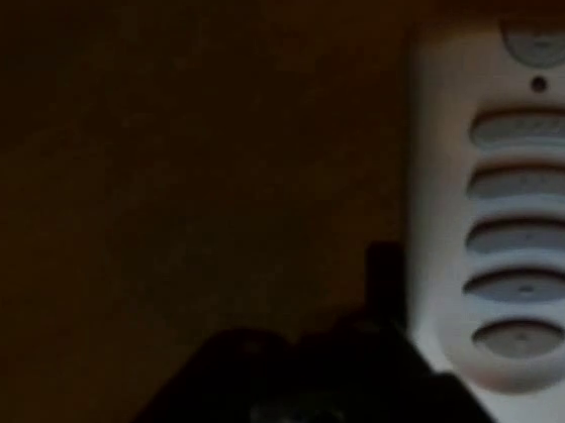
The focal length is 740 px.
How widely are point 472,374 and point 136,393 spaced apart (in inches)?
5.17

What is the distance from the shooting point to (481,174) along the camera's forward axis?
0.13 meters

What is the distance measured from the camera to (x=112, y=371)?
245 millimetres

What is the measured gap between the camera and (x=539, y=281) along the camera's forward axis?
139 millimetres

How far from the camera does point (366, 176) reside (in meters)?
0.23

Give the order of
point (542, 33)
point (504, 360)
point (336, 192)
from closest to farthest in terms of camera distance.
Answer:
point (542, 33), point (504, 360), point (336, 192)

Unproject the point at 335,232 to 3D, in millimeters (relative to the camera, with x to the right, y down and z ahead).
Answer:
(17, 7, 232)

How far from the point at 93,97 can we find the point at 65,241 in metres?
0.05

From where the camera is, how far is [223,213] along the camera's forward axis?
235mm

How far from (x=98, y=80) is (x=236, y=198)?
0.06 metres

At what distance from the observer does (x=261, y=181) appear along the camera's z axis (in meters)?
0.23

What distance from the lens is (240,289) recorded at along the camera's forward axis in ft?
0.78

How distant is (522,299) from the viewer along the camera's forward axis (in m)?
0.14

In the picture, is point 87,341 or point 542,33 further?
point 87,341

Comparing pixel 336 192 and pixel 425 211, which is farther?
pixel 336 192

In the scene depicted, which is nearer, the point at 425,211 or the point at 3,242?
the point at 425,211

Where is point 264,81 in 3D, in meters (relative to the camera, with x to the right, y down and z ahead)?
(-0.005, -0.040, 0.229)

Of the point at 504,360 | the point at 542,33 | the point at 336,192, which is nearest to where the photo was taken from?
the point at 542,33

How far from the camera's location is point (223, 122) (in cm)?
23.2

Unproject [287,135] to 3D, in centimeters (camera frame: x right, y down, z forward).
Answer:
(0.2, -2.3, 23.1)

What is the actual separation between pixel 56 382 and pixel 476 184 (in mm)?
168

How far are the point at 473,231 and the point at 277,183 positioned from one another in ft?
0.34

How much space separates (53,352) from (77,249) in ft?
0.11
